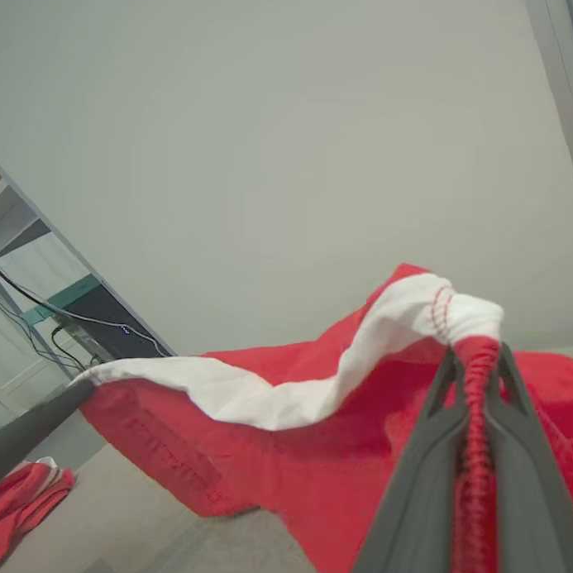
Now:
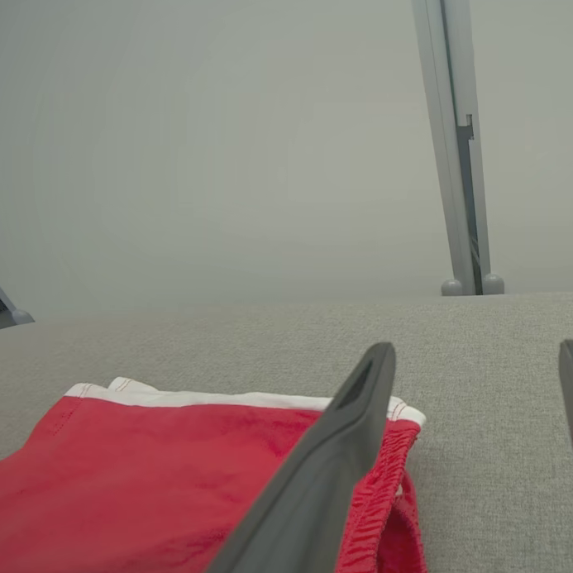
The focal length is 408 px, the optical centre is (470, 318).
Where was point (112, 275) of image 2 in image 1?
[254, 327]
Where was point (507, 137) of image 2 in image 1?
out of view
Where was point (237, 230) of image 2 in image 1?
[350, 267]
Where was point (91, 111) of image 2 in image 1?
[195, 173]
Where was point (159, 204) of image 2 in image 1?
[275, 254]
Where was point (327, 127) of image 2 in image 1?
[419, 127]
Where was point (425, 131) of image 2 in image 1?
[543, 97]
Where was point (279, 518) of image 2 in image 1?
on the gripper
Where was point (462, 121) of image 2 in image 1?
out of view
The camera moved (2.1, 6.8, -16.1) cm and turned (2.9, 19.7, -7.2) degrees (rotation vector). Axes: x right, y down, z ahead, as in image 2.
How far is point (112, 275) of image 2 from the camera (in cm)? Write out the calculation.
In image 1: (254, 327)
Lens distortion: too large to triangulate
Estimated depth ~ 77.8 cm
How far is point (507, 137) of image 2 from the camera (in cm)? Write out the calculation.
In image 1: out of view, so can't triangulate
Estimated depth ~ 60.5 cm
